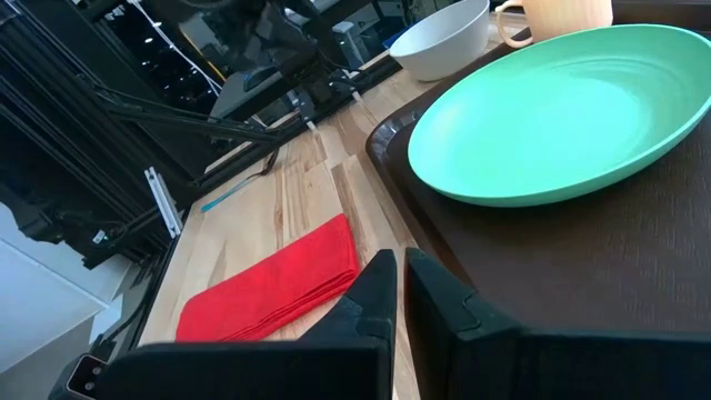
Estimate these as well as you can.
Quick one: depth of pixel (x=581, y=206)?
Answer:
The camera is 0.273 m from pixel (x=581, y=206).
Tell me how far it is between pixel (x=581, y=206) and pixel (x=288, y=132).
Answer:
Estimated: 0.581 m.
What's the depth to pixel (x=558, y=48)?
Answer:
Its depth is about 0.395 m.
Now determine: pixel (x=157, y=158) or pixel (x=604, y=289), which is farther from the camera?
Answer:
Pixel (x=157, y=158), it's more distant.
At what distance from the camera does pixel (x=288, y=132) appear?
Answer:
0.737 m or so.
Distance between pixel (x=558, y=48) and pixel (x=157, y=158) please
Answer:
Roughly 0.719 m.
